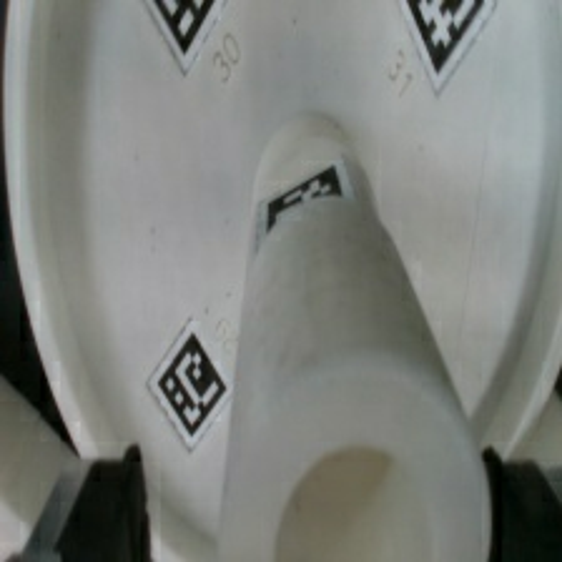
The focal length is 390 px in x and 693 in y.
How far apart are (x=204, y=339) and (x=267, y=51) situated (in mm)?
67

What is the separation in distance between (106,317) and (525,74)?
0.533ft

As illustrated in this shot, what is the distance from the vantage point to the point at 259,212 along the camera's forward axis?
111 mm

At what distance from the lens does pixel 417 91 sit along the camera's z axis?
0.461 feet

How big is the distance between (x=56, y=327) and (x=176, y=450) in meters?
0.054

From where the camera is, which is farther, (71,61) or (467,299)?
(467,299)

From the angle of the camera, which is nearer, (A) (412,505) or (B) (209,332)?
(A) (412,505)

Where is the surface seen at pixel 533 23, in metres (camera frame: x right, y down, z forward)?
(0.085, -0.049, 0.136)

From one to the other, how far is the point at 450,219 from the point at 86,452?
0.488 feet

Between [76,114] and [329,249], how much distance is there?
0.107m

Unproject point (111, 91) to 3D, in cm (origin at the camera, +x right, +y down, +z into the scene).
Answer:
(-6.0, -3.6, 13.7)

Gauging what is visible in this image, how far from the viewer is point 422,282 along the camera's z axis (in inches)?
6.13

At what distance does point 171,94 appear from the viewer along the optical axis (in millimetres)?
138

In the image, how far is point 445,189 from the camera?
148mm

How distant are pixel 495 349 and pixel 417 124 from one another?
0.211 ft

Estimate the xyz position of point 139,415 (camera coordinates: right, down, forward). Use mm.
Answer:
(-60, 32, 165)

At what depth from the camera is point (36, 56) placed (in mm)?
125

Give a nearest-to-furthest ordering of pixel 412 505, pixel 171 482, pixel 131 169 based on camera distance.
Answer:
pixel 412 505 → pixel 131 169 → pixel 171 482

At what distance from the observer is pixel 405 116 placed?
0.142m

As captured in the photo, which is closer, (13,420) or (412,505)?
(412,505)

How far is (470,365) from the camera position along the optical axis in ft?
0.537

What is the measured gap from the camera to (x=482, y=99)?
142 mm

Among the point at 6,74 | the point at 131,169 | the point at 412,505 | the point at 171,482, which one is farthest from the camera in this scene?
the point at 171,482
